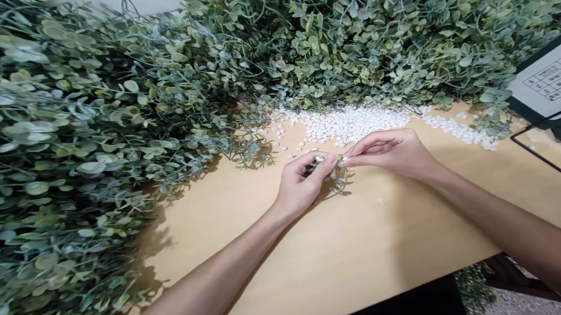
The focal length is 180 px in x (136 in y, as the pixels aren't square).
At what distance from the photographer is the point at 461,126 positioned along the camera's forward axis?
24.2cm

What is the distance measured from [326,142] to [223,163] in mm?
189

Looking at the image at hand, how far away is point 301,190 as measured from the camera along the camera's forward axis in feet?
0.75

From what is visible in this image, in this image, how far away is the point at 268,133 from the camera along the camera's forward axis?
365 millimetres

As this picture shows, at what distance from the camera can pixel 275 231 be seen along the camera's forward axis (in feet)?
0.81

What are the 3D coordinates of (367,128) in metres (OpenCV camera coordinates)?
(0.154, -0.070, 0.295)

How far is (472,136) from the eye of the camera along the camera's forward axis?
0.748ft

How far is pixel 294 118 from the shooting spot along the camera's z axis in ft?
1.18

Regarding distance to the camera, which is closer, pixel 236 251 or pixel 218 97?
pixel 236 251

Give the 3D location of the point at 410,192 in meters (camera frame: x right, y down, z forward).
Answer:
(0.192, 0.072, 0.234)

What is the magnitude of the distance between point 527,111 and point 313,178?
396 mm

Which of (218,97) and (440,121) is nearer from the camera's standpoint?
(440,121)

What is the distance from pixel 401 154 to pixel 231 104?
1.180 feet

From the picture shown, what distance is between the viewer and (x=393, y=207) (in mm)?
236

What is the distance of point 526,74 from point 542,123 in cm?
11.5

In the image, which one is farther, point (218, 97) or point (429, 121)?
point (218, 97)

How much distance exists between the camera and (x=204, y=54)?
306 mm

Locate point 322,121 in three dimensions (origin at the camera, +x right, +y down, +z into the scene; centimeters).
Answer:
(8.0, -9.3, 33.5)

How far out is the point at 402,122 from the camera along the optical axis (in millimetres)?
280

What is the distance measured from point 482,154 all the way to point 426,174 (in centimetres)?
16.5

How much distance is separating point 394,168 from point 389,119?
0.515ft
